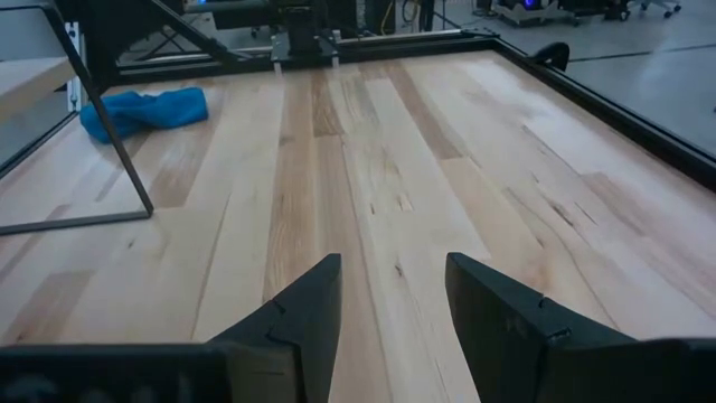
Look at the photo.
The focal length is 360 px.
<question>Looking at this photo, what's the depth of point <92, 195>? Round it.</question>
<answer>0.38 meters.</answer>
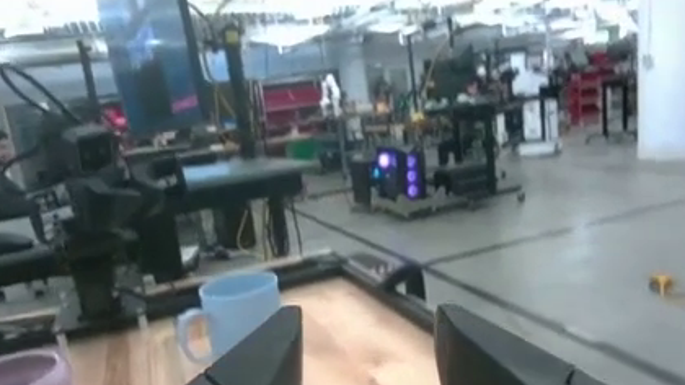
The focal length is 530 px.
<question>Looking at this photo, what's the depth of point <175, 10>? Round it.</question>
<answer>1.02 meters.</answer>
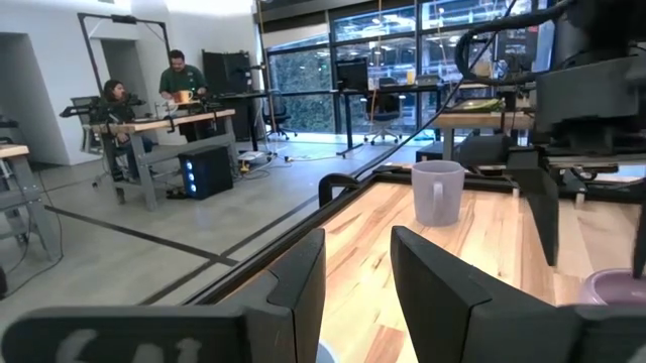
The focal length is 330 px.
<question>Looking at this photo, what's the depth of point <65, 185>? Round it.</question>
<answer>4.27 meters.</answer>
